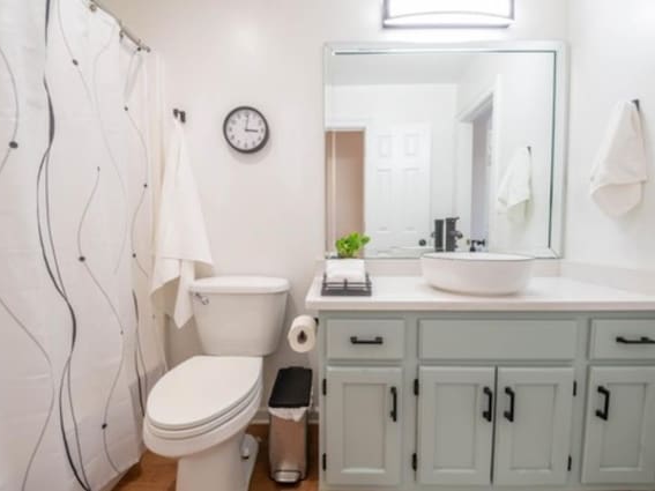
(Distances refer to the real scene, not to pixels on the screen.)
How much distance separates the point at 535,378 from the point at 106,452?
1.59 meters

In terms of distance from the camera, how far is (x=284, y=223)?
168 cm

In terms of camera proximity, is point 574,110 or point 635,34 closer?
point 635,34

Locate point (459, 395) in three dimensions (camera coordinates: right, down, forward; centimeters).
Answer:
(47, 54, 113)

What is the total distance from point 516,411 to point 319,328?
2.50ft

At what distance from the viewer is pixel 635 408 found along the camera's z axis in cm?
110

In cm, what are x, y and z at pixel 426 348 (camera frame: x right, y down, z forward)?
(35, 36, 113)

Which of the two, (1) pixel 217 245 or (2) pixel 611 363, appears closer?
(2) pixel 611 363

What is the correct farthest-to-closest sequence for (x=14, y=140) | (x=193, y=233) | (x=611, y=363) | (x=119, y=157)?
(x=193, y=233)
(x=119, y=157)
(x=611, y=363)
(x=14, y=140)

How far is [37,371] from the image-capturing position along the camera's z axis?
3.17ft

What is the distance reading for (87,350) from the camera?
116cm

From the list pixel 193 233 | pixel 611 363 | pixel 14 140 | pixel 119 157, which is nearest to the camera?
pixel 14 140

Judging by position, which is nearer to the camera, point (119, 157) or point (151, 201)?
point (119, 157)

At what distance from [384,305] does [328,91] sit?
110 cm

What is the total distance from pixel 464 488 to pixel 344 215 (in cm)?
122

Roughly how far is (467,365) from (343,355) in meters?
0.44

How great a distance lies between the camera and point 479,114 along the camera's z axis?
1.58 metres

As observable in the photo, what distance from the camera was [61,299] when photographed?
3.54ft

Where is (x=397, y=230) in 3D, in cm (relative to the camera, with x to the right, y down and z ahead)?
(36, -8, 162)

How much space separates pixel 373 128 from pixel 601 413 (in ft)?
4.82

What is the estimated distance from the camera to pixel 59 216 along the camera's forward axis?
3.53 feet

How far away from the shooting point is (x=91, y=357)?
3.87 feet

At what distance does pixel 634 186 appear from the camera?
1.16 metres
